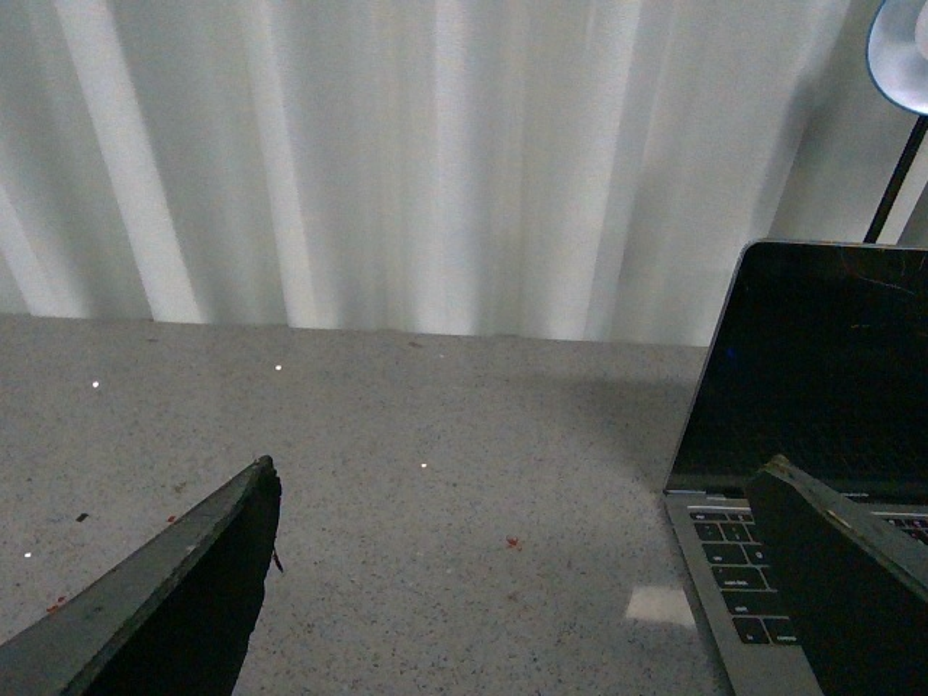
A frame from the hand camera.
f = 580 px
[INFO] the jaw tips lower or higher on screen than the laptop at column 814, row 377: Lower.
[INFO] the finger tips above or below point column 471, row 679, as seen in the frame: Above.
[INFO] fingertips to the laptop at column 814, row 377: 35 cm.
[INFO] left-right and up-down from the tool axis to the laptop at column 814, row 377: Right: 22 cm and down: 13 cm.
